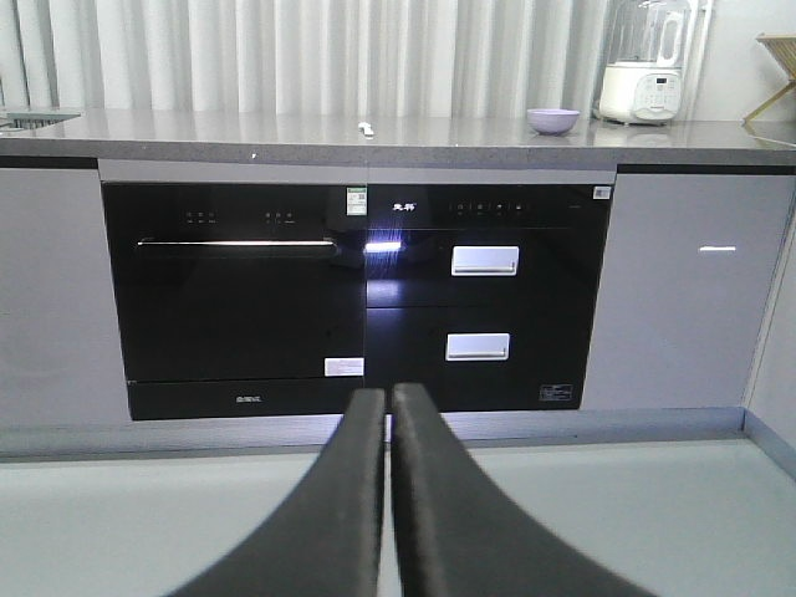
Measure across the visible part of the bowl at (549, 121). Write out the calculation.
Actual size ≈ 11.2 cm
Endpoints: (529, 121), (575, 121)
Size in pixels = 575 − 529 = 46 px
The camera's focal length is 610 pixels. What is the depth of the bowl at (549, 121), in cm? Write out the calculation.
Distance = focal length × actual size ÷ size in pixels = 610 × 11.2 ÷ 46 = 148.5 cm
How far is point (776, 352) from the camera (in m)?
1.598
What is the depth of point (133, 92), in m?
1.911
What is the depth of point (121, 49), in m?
1.852
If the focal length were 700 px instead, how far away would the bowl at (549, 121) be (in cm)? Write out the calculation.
Distance = focal length × actual size ÷ size in pixels = 700 × 11.2 ÷ 46 = 170.4 cm
